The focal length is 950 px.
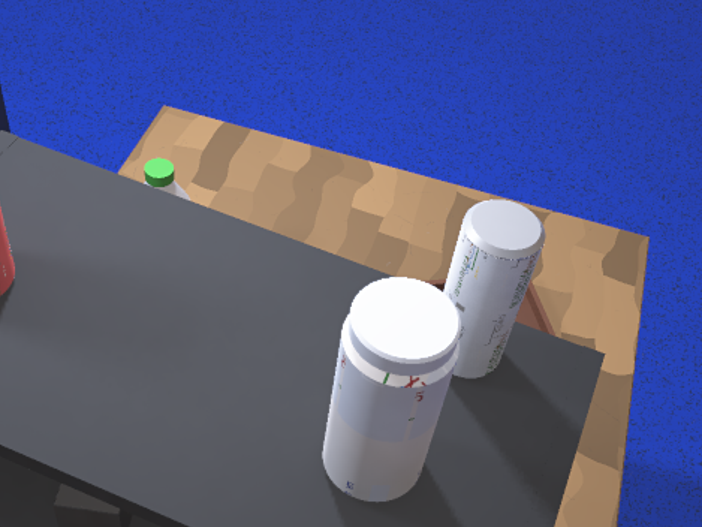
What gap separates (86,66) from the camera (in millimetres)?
2429

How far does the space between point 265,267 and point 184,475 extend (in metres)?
0.193

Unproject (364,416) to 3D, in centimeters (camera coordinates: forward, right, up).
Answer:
(54.2, 0.8, -8.8)

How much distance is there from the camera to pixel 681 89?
264.6cm

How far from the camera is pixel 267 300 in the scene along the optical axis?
0.720 meters

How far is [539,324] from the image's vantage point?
1116 millimetres

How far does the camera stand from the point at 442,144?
2.374m

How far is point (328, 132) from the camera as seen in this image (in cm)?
235.7

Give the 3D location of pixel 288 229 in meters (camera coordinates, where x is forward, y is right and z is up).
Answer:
(1.185, -0.078, 0.041)

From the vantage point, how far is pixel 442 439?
25.64 inches

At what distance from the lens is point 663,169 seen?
94.49 inches
